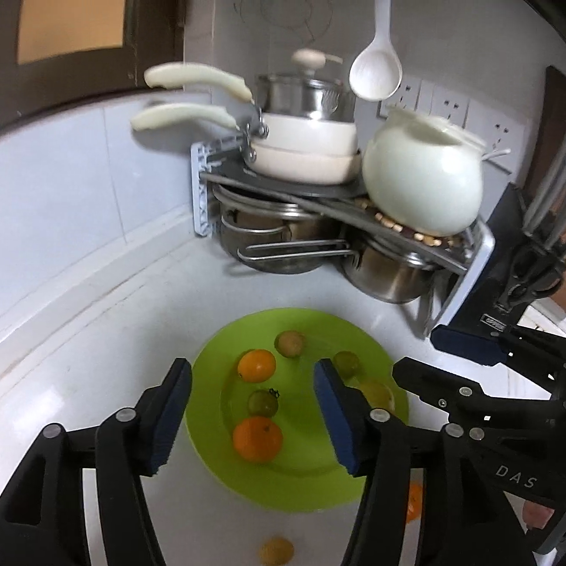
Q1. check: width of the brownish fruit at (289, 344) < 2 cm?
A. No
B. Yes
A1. A. No

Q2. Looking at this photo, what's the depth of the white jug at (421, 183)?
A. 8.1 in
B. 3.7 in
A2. A. 8.1 in

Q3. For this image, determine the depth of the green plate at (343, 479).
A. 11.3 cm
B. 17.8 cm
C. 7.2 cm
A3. B. 17.8 cm

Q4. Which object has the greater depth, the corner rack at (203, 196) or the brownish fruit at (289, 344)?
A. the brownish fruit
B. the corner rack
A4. B. the corner rack

